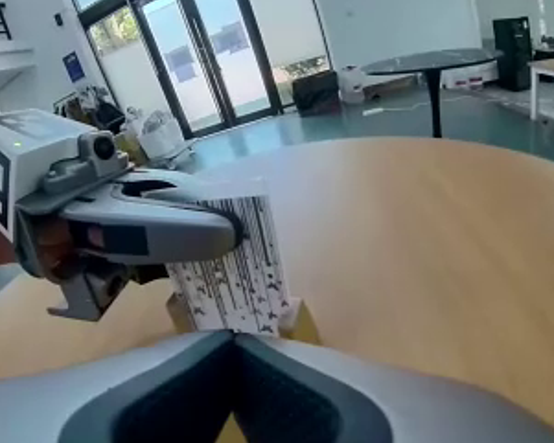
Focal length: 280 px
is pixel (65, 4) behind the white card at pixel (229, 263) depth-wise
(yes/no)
Yes.

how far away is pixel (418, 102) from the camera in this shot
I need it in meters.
Somewhere near 2.886 m.

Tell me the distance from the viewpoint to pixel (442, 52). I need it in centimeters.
About 137.2 cm from the camera.

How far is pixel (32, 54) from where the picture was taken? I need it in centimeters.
291.3 cm from the camera.

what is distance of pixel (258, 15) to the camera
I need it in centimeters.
Looks like 321.5 cm.

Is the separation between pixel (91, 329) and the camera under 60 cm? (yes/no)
Yes.

